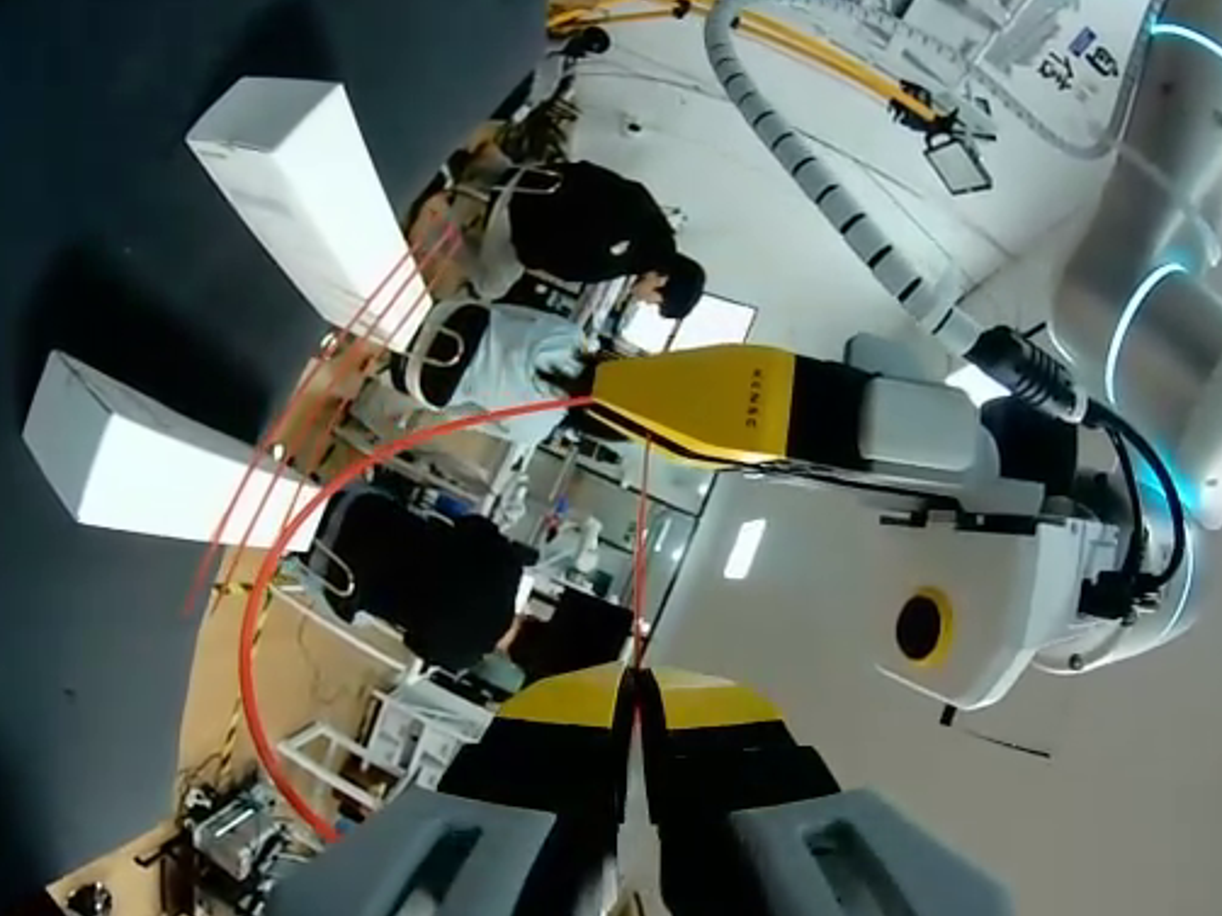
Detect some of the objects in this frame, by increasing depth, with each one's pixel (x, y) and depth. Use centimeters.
- white rectangular box: [290, 159]; 19.9 cm
- white chair: [474, 314]; 136.0 cm

